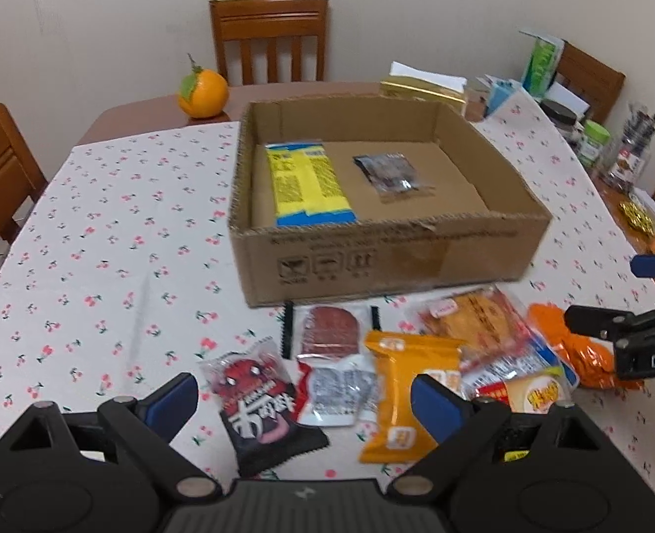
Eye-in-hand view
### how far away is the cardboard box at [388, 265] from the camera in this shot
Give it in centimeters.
27

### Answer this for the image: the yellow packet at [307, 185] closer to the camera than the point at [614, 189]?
yep

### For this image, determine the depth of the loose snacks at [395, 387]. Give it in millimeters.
197

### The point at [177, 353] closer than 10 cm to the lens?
nope

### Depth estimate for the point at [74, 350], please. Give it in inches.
9

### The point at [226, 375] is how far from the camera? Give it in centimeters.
22

